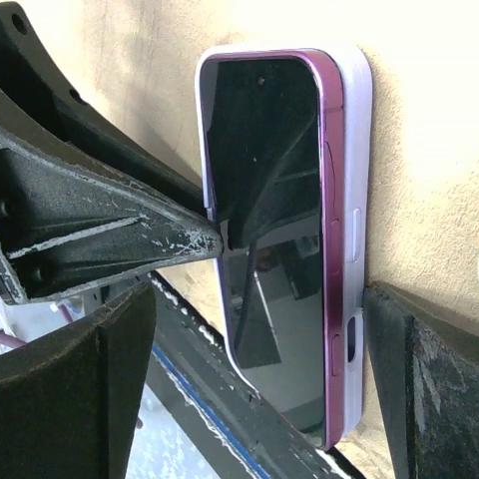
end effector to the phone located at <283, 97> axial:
0.031 metres
